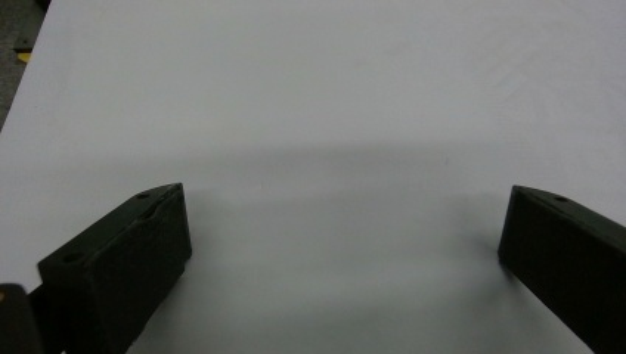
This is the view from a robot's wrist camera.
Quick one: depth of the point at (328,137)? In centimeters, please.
Close to 12.5 cm.
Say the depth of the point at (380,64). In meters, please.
Estimated at 0.140 m.
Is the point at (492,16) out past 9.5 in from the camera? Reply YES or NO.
NO
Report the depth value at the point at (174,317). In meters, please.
The camera is 0.099 m from the point at (174,317).
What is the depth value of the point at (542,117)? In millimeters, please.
I'd say 125 mm.
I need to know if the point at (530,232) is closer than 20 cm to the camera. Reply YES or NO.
YES
